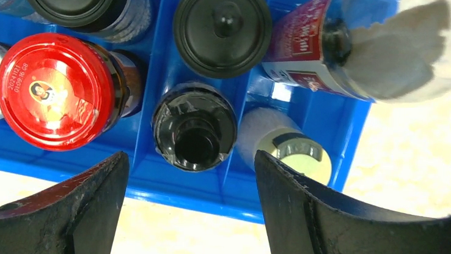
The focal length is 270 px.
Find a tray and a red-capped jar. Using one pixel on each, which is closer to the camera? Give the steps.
Tray: at (217, 191), depth: about 23.9 cm
Red-capped jar: at (71, 84), depth: about 14.2 cm
Comparison: 14.2 < 23.9
Closer to the camera: red-capped jar
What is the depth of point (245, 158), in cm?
24.8
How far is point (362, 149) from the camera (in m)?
0.294
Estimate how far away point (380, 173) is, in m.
0.299
